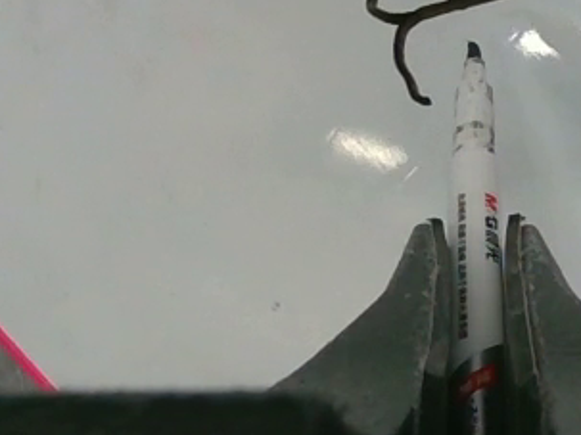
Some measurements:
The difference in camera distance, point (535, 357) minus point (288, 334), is -194 mm.
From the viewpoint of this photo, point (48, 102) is 286 mm away.
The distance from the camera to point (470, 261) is 116 mm.
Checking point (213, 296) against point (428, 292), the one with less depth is point (428, 292).
